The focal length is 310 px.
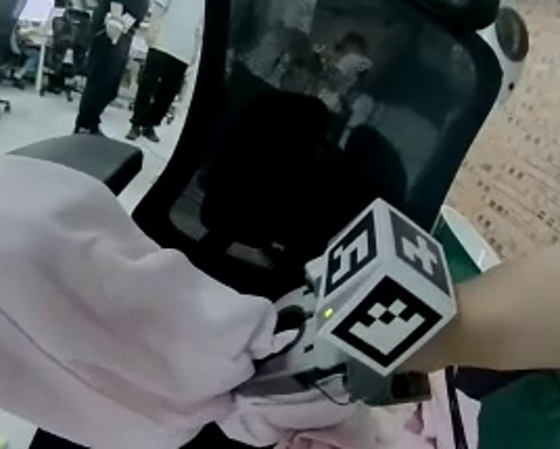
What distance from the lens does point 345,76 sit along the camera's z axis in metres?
0.492

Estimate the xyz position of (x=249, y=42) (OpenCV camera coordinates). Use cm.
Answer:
(-2.5, -25.4, 44.8)

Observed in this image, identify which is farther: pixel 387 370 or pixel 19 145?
pixel 19 145

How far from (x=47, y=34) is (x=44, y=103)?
4.074 feet

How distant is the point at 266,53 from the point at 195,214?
0.257 meters

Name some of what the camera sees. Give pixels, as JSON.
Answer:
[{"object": "cloth", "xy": [40, 295]}]

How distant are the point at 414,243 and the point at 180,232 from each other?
0.383 metres

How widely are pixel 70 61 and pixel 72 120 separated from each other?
120.6 cm

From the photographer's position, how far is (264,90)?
0.468 metres

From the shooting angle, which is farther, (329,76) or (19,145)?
(19,145)

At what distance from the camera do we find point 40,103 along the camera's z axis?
2843 mm

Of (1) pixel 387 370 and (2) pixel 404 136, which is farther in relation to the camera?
(2) pixel 404 136

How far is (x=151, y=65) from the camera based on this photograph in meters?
2.646

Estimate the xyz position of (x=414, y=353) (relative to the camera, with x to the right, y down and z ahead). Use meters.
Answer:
(0.093, 0.078, 0.209)

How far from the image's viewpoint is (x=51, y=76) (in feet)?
11.166

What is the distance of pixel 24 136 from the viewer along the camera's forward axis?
6.148 feet

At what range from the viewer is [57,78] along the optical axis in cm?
339.2

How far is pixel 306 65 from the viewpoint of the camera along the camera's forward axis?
1.555ft
